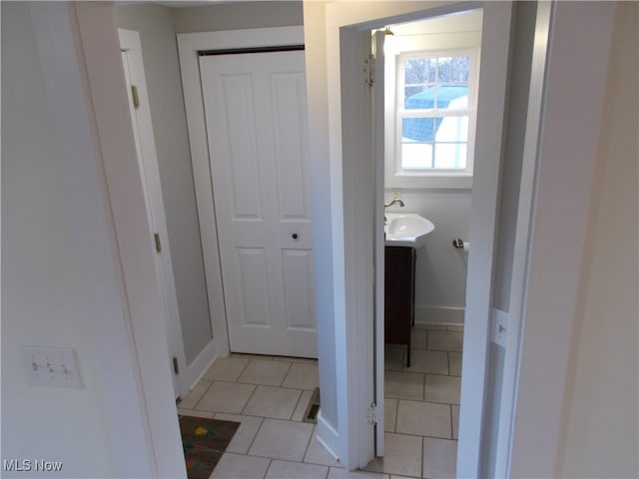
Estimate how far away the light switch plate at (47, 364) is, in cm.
103.6
